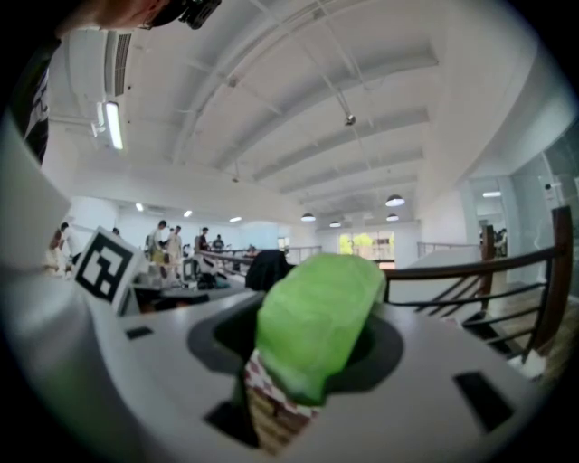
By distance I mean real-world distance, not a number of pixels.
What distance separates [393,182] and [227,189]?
19.383 feet

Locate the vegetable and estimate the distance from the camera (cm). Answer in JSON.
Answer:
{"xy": [315, 319], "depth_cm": 7.0}

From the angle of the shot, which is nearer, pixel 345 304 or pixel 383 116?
pixel 345 304

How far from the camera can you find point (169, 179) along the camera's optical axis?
9.816ft

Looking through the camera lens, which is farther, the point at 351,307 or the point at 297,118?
the point at 297,118

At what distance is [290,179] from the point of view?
4926mm

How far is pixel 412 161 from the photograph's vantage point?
3.061m

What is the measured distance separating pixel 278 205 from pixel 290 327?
5.621 metres

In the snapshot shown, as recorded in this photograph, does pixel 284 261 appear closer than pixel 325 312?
No

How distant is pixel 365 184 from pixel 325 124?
3153 mm

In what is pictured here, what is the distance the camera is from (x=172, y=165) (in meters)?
2.962

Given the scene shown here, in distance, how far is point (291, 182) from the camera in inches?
203.11

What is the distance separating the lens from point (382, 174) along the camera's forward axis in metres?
4.034

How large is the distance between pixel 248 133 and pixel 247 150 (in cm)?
45.5

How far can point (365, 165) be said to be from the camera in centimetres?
387.1

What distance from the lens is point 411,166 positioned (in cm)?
339.4

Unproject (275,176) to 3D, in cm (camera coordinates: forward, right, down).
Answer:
(466.7, -61.0, -182.1)

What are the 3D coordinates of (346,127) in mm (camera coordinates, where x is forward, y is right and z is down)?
(2665, 1276, -2352)
